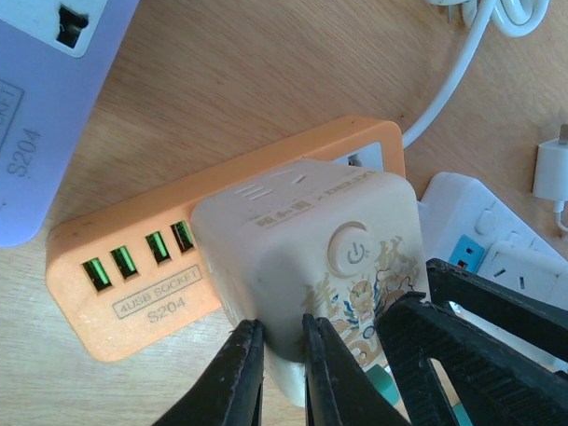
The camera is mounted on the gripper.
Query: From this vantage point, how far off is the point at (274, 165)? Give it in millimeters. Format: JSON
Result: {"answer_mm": 145}
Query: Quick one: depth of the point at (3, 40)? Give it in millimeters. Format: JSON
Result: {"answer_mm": 95}
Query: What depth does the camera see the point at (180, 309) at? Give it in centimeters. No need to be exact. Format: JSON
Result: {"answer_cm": 14}
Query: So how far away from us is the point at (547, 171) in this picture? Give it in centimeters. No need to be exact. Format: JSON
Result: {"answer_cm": 29}
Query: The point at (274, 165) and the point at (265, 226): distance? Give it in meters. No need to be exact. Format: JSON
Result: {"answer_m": 0.06}
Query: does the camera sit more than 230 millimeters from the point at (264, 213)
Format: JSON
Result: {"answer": false}
